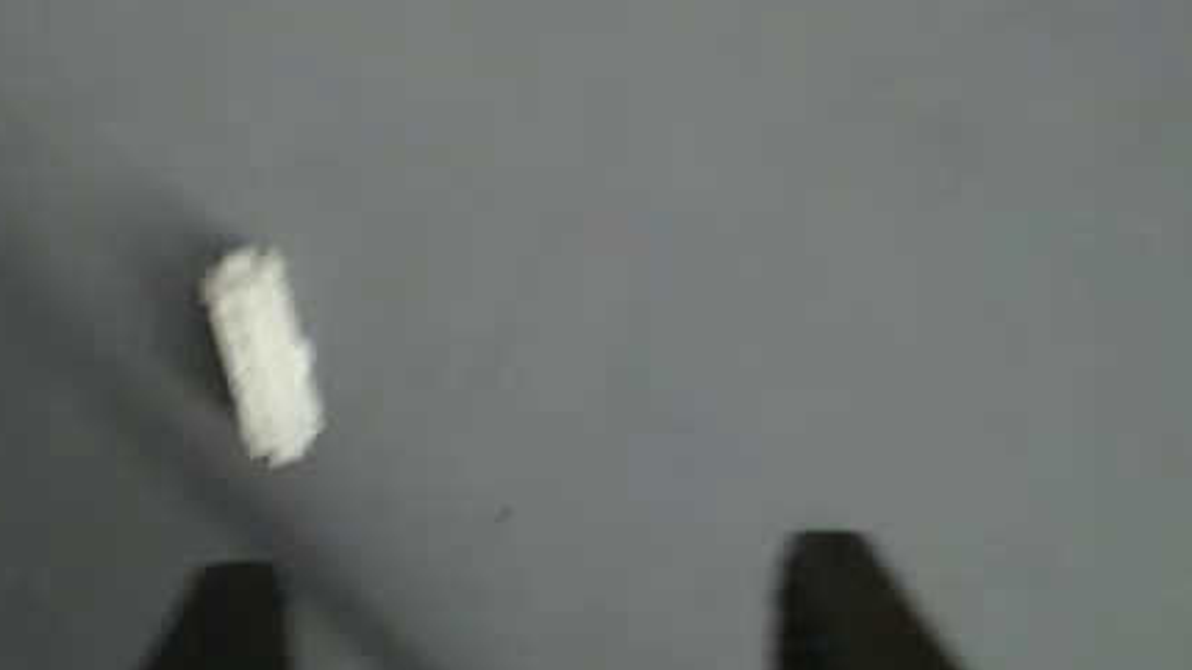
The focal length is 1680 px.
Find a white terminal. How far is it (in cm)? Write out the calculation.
Pixel: (268, 357)
Endpoints: (236, 249), (296, 460)
Apparent size = √((296 - 236)² + (460 - 249)²) = 219 px
Physical size ≈ 3.2 cm
Distance = focal length · physical size / apparent size = 1680 · 3.2 / 219 = 24.5 cm
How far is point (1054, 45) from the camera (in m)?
0.275
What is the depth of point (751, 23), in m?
0.266
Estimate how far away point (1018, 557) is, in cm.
28.9
